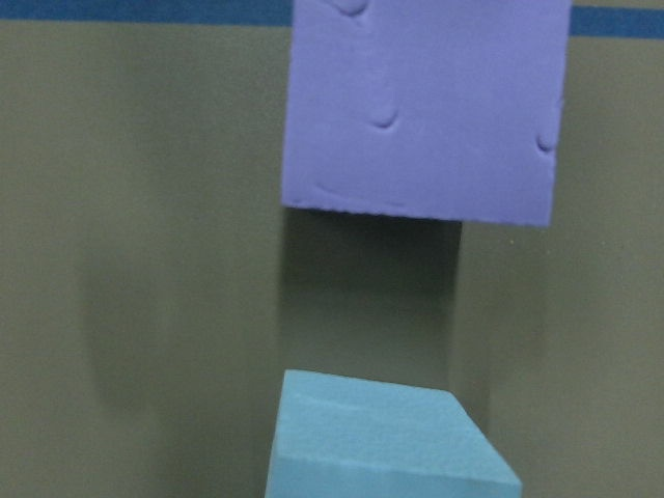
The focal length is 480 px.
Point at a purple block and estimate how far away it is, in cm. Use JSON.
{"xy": [425, 103], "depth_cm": 10.3}
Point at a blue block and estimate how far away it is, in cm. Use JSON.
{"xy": [356, 438], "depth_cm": 11.5}
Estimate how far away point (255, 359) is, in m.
0.165
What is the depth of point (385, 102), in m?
0.103
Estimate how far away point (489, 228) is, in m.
0.166
